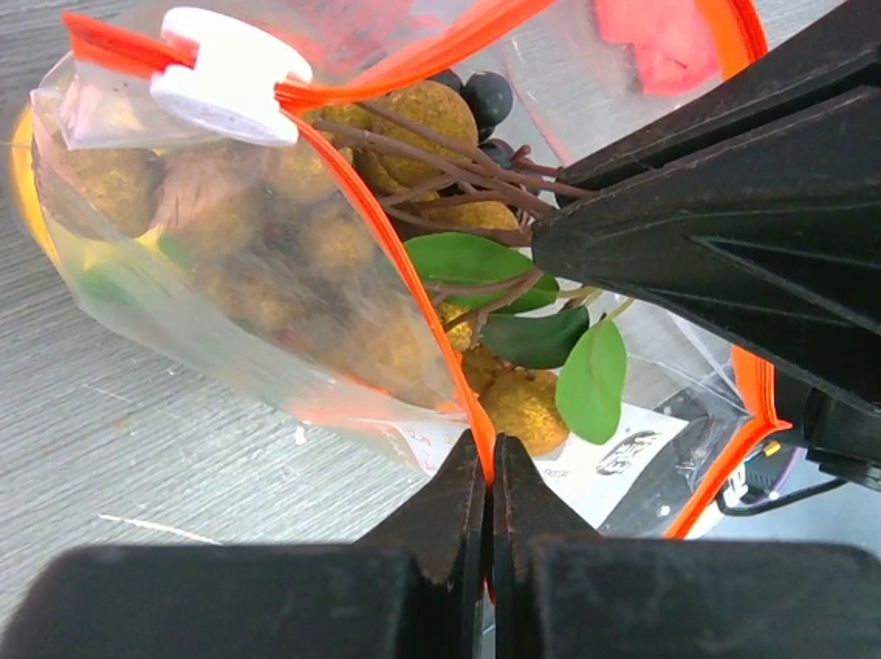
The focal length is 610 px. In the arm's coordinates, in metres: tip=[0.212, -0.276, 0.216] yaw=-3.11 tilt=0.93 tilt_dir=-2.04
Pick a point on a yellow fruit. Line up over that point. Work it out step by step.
Yellow fruit: pixel (521, 409)
Where the gripper would land: (430, 422)
Error right in the image ≈ 0.020 m
Error up in the image ≈ 0.004 m
Image right, in the arm's axes = (cos(yaw), sin(yaw)) = (cos(-3.11), sin(-3.11)) = (-1.000, -0.032)
Image up, in the arm's axes = (-sin(yaw), cos(yaw)) = (0.032, -1.000)
Move = error right · image right + error up · image up = 0.020 · (-1.000, -0.032) + 0.004 · (0.032, -1.000) = (-0.020, -0.005) m
New position = tip + move = (0.212, -0.276) + (-0.020, -0.005) = (0.192, -0.281) m
Distance to move = √((-0.020)² + (-0.005)²) = 0.021 m
Lined up before the move (within 0.02 m)? 0.021 ≥ 0.02, so no
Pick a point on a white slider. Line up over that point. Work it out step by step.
White slider: pixel (225, 96)
Where the gripper would land: (430, 422)
Error right in the image ≈ -0.061 m
Error up in the image ≈ 0.065 m
Image right, in the arm's axes = (cos(yaw), sin(yaw)) = (cos(-3.11), sin(-3.11)) = (-1.000, -0.032)
Image up, in the arm's axes = (-sin(yaw), cos(yaw)) = (0.032, -1.000)
Move = error right · image right + error up · image up = -0.061 · (-1.000, -0.032) + 0.065 · (0.032, -1.000) = (0.063, -0.063) m
New position = tip + move = (0.212, -0.276) + (0.063, -0.063) = (0.275, -0.339) m
Distance to move = √(0.063² + (-0.063)²) = 0.089 m
Lined up before the move (within 0.02 m)? 0.089 ≥ 0.02, so no
